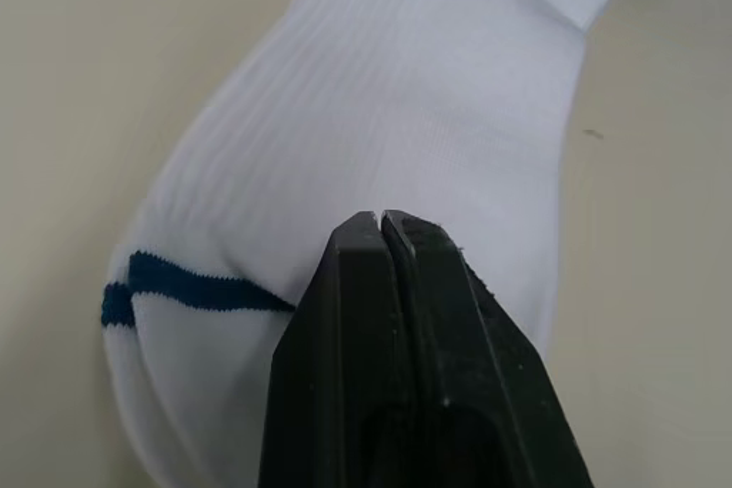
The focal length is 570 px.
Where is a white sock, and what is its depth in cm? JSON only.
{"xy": [410, 83], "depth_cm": 12.9}
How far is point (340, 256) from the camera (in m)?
0.072
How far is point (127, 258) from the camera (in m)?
0.099
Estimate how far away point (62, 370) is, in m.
0.099
